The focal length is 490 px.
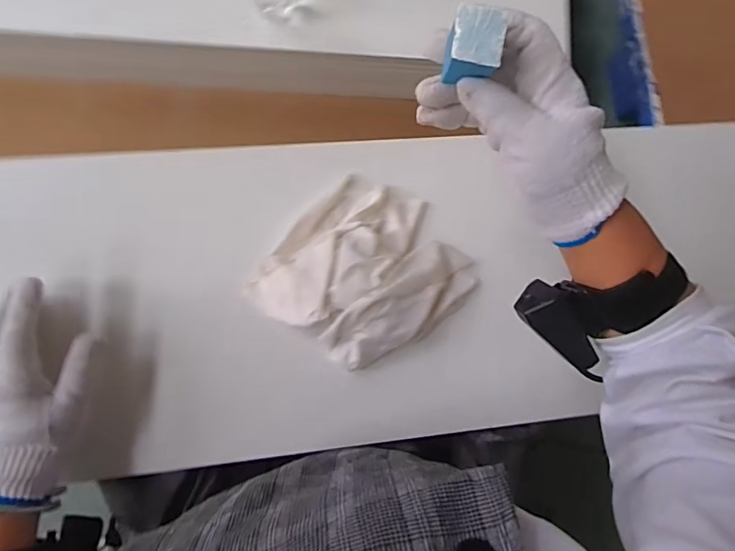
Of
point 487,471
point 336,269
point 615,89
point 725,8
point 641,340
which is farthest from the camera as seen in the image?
point 725,8

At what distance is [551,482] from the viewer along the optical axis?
0.589 meters

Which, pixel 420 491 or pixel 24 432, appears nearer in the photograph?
pixel 420 491

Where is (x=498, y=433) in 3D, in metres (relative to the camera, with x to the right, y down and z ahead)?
(0.126, 0.153, 0.469)

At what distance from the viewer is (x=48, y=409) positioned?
35.9cm

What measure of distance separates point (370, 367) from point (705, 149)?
1.675ft

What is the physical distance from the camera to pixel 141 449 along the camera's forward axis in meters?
0.419

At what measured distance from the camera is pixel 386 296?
0.418 m

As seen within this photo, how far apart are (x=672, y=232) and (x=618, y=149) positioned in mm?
133

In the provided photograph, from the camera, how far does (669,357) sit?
30.5cm

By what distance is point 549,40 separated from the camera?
0.896 feet

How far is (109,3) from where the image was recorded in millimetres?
1125

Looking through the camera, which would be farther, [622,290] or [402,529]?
[622,290]

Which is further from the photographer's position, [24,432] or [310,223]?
[310,223]

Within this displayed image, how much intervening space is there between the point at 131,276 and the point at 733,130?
689 mm

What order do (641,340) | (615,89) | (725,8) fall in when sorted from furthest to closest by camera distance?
(725,8) → (615,89) → (641,340)

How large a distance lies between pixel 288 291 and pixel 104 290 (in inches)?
6.50

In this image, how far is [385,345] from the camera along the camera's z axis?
0.429m

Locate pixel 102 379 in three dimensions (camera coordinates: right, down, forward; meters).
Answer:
(-0.226, 0.089, 0.414)

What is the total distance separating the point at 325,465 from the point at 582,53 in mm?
1135

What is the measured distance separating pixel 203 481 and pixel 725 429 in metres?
0.413

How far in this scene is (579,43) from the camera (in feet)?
3.707

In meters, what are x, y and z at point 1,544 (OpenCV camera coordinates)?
(-0.261, 0.191, 0.345)
